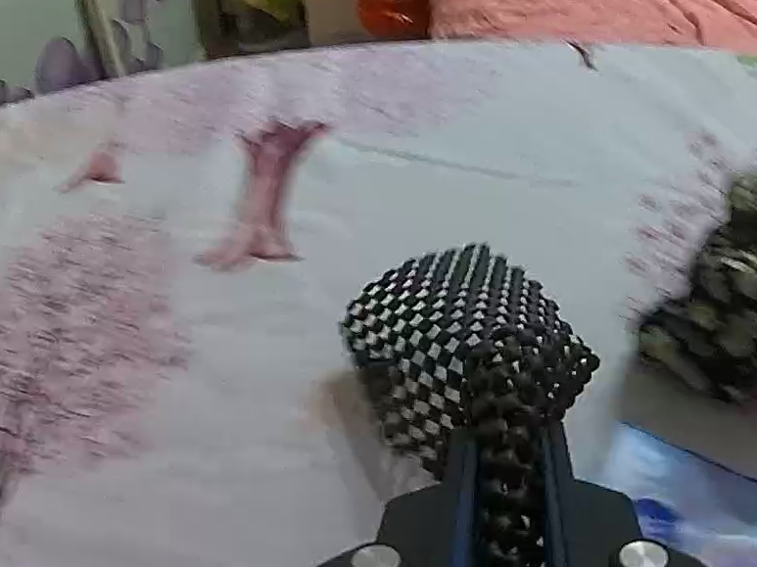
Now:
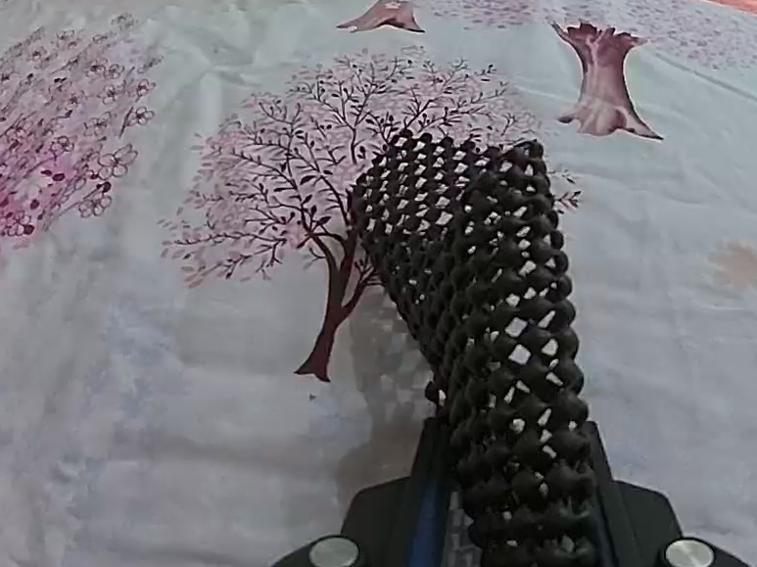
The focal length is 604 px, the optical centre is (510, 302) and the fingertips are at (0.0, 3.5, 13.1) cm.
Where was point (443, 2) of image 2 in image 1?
[153, 134]
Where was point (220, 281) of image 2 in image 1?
out of view
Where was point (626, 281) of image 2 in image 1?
[198, 448]
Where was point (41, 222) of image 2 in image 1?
out of view
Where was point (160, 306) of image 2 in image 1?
out of view
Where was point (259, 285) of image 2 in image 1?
out of view
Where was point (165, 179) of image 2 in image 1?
out of view
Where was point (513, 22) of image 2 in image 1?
[202, 144]
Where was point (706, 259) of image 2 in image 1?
[290, 406]
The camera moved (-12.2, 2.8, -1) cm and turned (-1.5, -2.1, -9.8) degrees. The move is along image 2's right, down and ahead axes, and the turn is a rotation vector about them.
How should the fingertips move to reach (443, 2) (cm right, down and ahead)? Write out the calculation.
Match in image 1: (153, 134)
Lens distortion: too large to triangulate
Depth by eye: about 27.0 cm
Right of the camera: about -3.3 cm
Down from the camera: about -14.8 cm
Offset = (right, down, depth) - fingertips = (-3.3, -14.8, 27.0) - (0.0, 3.5, 13.1) = (-3.3, -18.3, 13.9) cm
Between the fingers? no
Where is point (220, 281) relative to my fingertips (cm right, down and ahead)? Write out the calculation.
Match in image 1: out of view, so can't triangulate
Depth by eye: about 14.9 cm
Right of the camera: about -7.8 cm
Down from the camera: about -0.6 cm
Offset = (right, down, depth) - fingertips = (-7.8, -0.6, 14.9) - (0.0, 3.5, 13.1) = (-7.8, -4.1, 1.8) cm
Between the fingers? no
